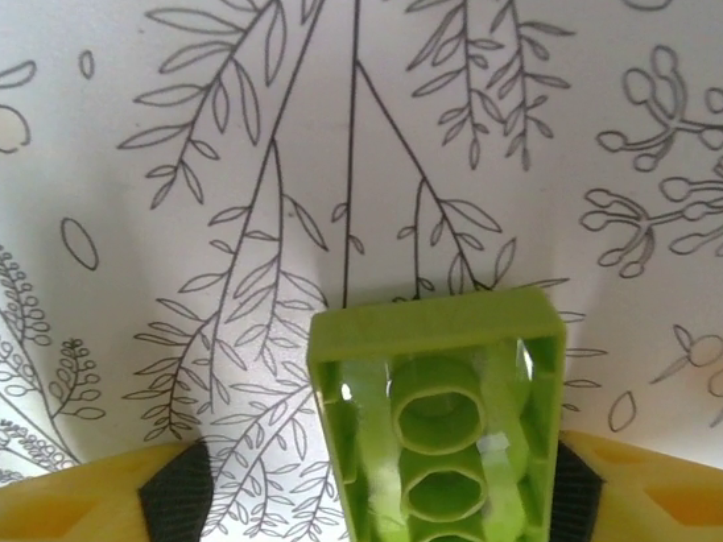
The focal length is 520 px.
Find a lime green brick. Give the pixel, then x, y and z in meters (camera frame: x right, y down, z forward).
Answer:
(441,426), at (0.012, 0.023, 0.076)

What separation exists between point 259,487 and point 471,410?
0.150ft

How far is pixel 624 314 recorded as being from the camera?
78 millimetres

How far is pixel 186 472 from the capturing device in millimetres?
81

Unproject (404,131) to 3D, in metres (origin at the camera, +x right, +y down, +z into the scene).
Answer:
(0.005, -0.017, 0.063)

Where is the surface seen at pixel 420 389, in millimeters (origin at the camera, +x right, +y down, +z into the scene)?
(8, 16, 70)

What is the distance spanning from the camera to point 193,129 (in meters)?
0.062

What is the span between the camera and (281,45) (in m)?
0.058

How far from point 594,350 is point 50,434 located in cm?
9.2

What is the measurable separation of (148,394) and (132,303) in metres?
0.018

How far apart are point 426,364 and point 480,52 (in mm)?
41

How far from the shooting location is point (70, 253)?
0.231 feet

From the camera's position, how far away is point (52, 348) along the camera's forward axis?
3.09 inches

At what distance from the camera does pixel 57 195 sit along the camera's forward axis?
0.066m

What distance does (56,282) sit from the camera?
0.073 metres

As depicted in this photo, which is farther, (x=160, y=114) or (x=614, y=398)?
(x=614, y=398)

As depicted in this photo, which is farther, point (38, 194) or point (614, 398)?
point (614, 398)
